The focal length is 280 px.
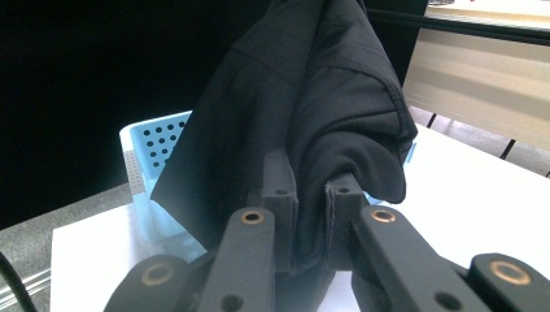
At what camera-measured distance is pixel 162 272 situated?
0.06 meters

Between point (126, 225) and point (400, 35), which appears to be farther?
point (400, 35)

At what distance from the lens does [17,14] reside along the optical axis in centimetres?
73.4

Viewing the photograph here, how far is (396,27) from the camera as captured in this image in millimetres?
1138

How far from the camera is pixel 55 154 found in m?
0.96

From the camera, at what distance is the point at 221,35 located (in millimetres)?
1058

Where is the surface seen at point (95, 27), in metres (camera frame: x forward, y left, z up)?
(0.834, 0.535, 0.380)

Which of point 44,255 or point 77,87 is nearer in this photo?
point 77,87

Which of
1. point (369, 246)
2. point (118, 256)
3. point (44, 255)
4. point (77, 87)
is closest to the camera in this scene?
point (369, 246)

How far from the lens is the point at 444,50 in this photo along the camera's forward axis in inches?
52.71

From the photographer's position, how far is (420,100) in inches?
60.01

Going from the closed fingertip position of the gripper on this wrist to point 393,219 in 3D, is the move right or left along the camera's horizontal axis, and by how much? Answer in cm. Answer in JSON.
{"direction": "right", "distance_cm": 2.1}

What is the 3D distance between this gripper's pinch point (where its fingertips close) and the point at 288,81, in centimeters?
6.7

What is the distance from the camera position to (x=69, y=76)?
860mm

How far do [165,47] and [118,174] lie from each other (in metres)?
0.57

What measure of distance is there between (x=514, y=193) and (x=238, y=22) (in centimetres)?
100.7

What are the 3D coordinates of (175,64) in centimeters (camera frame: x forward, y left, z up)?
(101.8, 35.8, 33.0)

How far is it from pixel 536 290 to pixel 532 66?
1.50 metres

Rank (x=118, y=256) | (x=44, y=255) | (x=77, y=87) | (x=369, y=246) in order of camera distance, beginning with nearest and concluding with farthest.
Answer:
(x=369, y=246) → (x=118, y=256) → (x=77, y=87) → (x=44, y=255)

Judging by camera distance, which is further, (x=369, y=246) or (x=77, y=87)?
(x=77, y=87)

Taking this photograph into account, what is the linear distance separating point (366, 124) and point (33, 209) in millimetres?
1354

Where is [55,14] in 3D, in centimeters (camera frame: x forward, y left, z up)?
(77.3, 60.6, 38.7)

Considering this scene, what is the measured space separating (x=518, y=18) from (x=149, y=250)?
137.3 cm

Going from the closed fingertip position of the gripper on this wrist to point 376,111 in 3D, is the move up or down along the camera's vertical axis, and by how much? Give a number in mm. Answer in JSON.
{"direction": "up", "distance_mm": 23}

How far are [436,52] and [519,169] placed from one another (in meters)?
1.17

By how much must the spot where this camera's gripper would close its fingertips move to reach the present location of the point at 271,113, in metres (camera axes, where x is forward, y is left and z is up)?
(0.039, 0.010, 0.029)

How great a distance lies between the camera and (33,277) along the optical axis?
1039 mm
